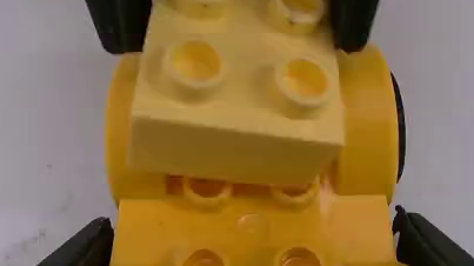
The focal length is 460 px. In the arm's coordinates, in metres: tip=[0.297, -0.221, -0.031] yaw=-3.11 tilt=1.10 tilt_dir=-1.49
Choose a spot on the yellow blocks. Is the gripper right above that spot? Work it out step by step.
Yellow blocks: pixel (251, 224)
Spot straight below the gripper: (257, 241)
Error right in the picture ~ 0.000 m
Error up in the picture ~ -0.001 m
Picture right, in the arm's axes = (cos(yaw), sin(yaw)) = (cos(-3.11), sin(-3.11)) = (-1.000, -0.032)
Picture up, in the arm's axes = (-sin(yaw), cos(yaw)) = (0.032, -1.000)
Move = error right * picture right + error up * picture up = 0.000 * (-1.000, -0.032) + (-0.001) * (0.032, -1.000) = (0.000, 0.001) m
Goal = tip + move = (0.297, -0.221) + (0.000, 0.001) = (0.297, -0.220) m
Length of the move = sqrt(0.000**2 + 0.001**2) = 0.001 m
Lined up (within 0.02 m)? 0.001 < 0.02, so yes
